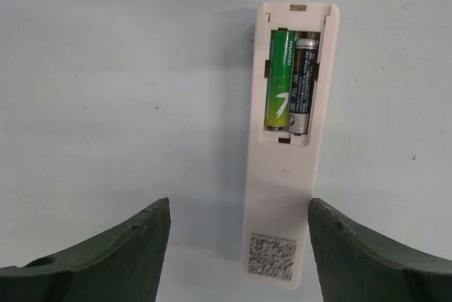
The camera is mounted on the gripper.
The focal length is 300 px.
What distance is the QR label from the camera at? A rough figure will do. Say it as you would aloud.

One hundred sixty-six millimetres.

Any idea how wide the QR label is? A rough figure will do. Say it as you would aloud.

Twenty-five millimetres.

